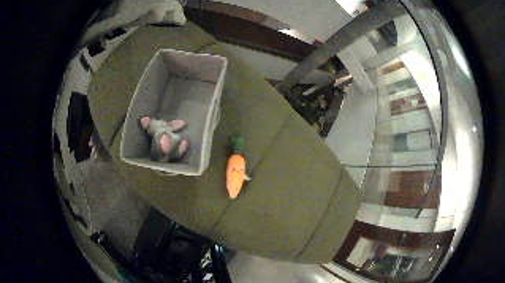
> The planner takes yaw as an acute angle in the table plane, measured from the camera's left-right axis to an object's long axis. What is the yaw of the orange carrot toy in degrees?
89 degrees.
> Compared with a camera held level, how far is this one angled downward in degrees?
71 degrees.
